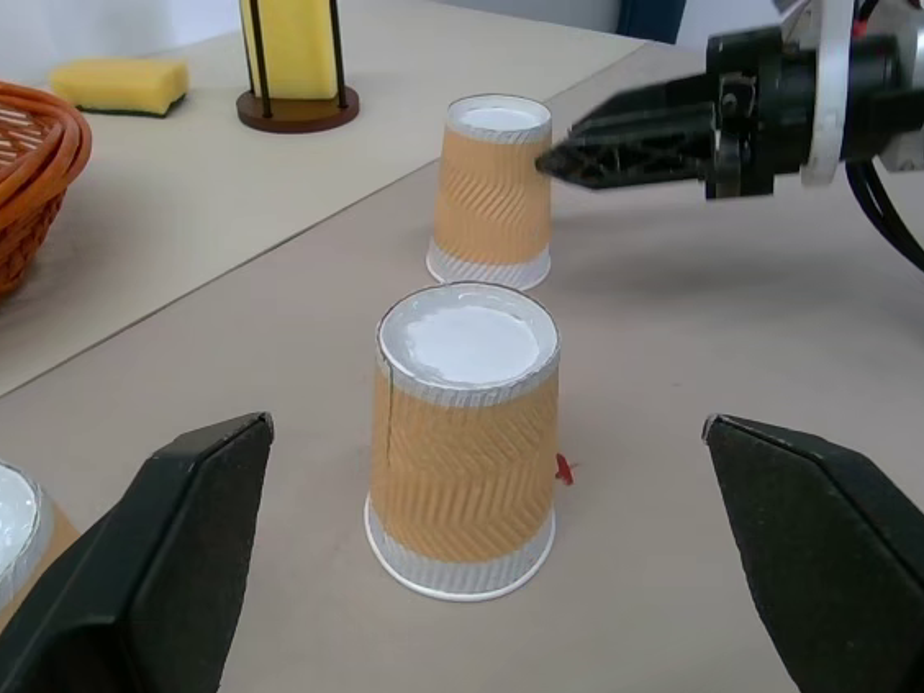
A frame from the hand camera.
Quick question, how long is the cup seen at (464, 410)?
(a) 5.7 cm
(b) 10.3 cm
(c) 3.1 cm
b
I'm about to grab the cup seen at (464, 410). How wide is it?
(a) 8.4 cm
(b) 5.5 cm
b
Estimate the distance between the camera and the cup seen at (464, 410).
(a) 11.9 cm
(b) 17.0 cm
b
distance from camera to the small red fleck seen at (567, 479)?
(a) 25.0 cm
(b) 12.1 cm
(c) 51.8 cm
(d) 107.4 cm
a
